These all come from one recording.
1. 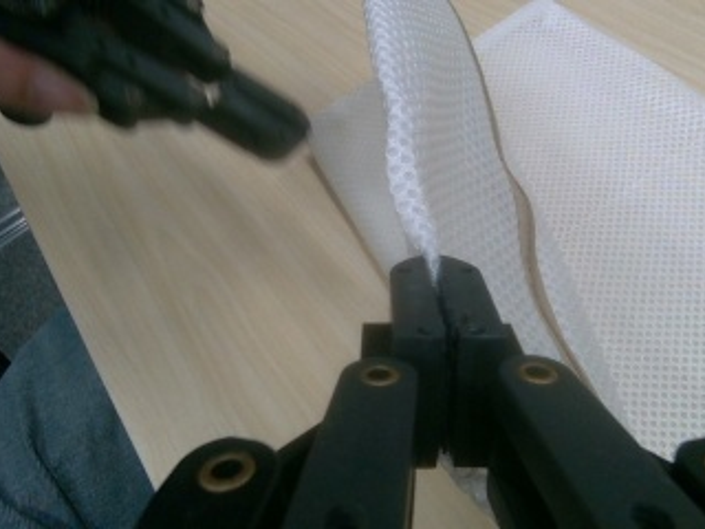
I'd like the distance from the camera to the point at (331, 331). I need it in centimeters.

24.4 cm

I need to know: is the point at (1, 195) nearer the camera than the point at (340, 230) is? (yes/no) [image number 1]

no

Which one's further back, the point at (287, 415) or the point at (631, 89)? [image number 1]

the point at (631, 89)

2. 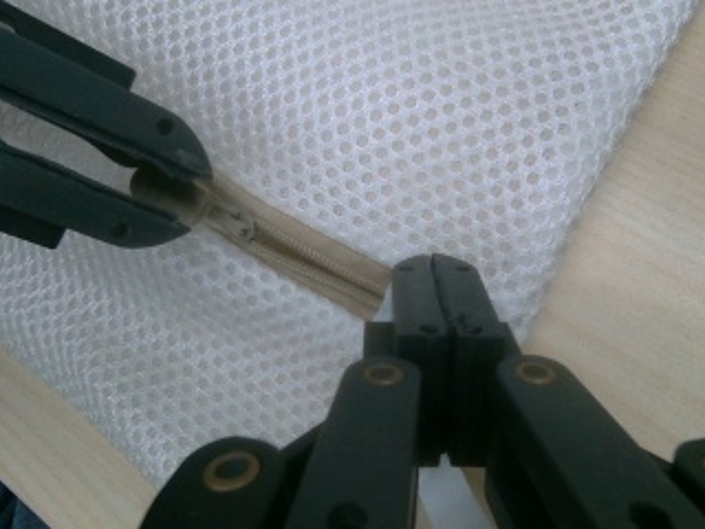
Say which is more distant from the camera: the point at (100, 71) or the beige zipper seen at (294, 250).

the beige zipper seen at (294, 250)

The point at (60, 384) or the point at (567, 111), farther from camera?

the point at (60, 384)

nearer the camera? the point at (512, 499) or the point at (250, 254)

the point at (512, 499)

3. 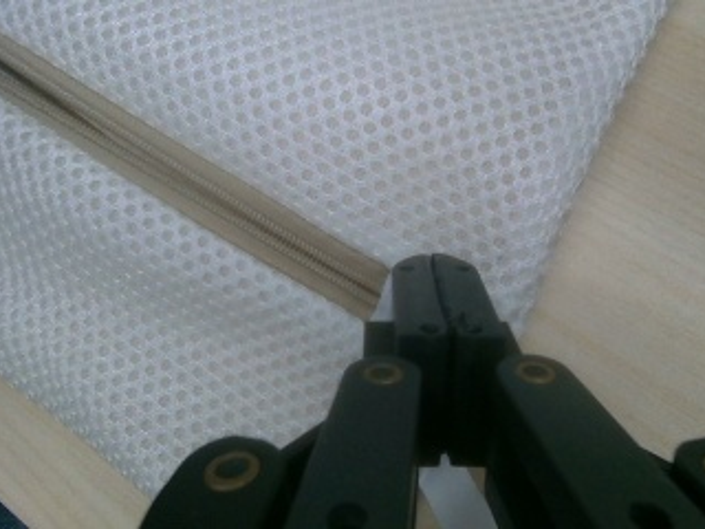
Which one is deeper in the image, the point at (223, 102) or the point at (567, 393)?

the point at (223, 102)

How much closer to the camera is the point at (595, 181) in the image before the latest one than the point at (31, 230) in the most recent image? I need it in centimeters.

2.2 cm

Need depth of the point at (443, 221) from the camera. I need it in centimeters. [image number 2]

10.9 cm

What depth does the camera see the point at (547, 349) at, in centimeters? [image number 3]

10.7 cm

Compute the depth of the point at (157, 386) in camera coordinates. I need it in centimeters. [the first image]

25.3 cm

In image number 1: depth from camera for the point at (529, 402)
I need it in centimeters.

6.3 cm

